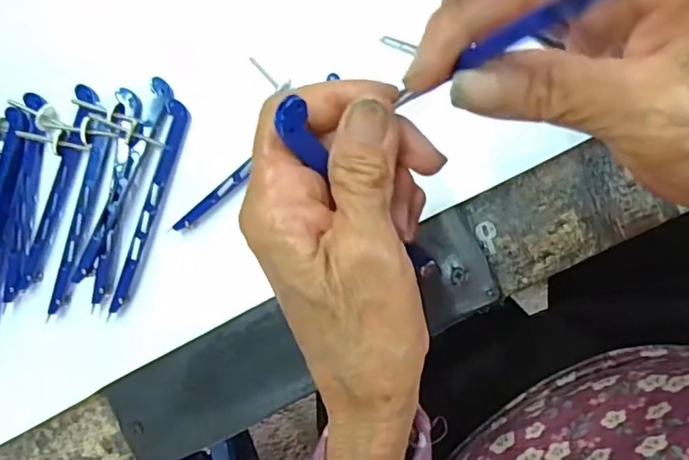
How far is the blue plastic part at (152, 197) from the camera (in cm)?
30.1
